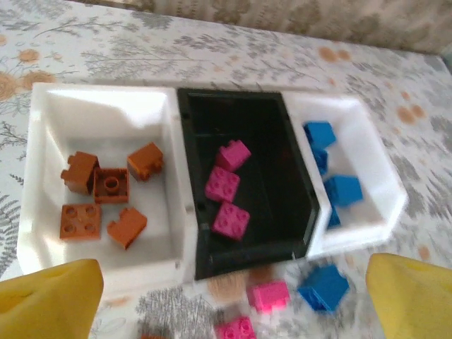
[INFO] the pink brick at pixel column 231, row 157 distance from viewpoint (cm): 30.9
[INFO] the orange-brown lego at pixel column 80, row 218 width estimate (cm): 3.3
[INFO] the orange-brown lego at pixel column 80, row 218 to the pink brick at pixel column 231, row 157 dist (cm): 16.1
